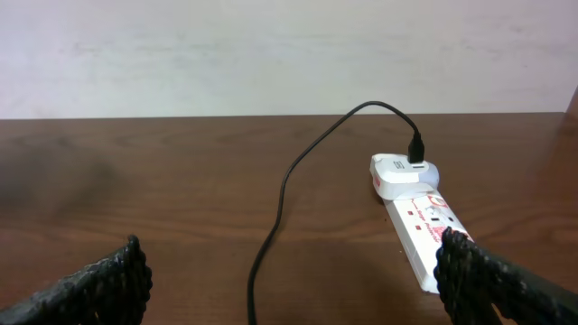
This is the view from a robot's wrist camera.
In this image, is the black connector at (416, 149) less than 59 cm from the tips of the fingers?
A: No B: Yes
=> B
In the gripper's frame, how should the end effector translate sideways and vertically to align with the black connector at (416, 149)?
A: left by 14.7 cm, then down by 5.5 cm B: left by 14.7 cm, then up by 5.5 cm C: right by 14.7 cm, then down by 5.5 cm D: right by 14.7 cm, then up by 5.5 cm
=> C
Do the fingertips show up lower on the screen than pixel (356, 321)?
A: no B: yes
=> A
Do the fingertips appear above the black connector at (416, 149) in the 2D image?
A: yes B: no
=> B
